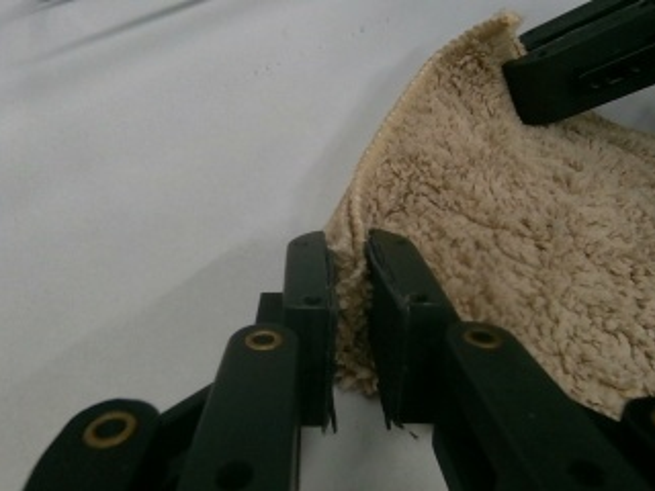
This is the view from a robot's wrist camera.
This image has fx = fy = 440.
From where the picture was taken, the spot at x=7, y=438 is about 81 millimeters away.
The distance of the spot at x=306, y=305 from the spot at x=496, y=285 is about 53 millimeters.
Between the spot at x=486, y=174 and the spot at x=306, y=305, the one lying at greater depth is the spot at x=486, y=174.
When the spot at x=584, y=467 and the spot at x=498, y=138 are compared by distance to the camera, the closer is the spot at x=584, y=467.
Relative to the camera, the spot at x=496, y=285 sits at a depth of 103 millimeters.
